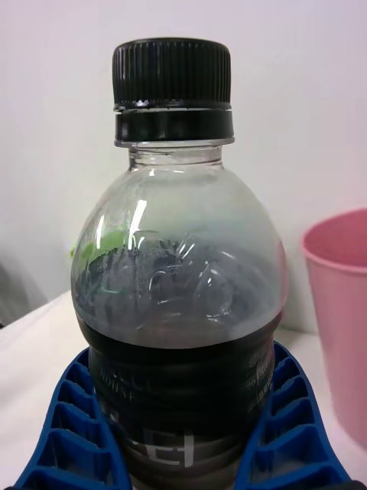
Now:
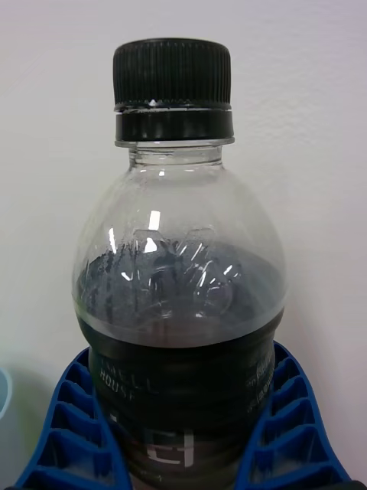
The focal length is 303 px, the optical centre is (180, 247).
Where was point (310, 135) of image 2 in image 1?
out of view
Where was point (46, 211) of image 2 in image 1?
[263, 94]
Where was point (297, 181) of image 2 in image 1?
out of view
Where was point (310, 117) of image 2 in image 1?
out of view
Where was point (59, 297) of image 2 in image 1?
[270, 158]
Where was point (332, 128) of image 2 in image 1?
out of view
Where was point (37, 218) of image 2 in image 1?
[256, 101]
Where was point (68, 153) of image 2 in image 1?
[281, 44]
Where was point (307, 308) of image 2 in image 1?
out of view
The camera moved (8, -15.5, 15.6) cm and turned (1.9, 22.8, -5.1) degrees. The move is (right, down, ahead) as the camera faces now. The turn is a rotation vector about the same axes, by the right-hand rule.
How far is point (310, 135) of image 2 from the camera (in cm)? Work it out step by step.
In image 1: out of view, so can't triangulate
Estimated depth: about 18.1 cm
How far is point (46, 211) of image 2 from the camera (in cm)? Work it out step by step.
In image 1: (263, 94)
Lens distortion: small
With the camera's turn undone = (263, 94) rotated by (-1.9, -22.8, 5.1) degrees = (152, 114)
Parallax in x = 152 - 46 = 106 px
Pixels from centre = 152 - 180 = -28 px
Depth = (focal length * move right - pixels from centre * move ahead) / parallax = (303 * 8 - (-28) * 15.6) / 106 = (2424 - (-436.8)) / 106 = 2860.8 / 106 = 27.0 cm
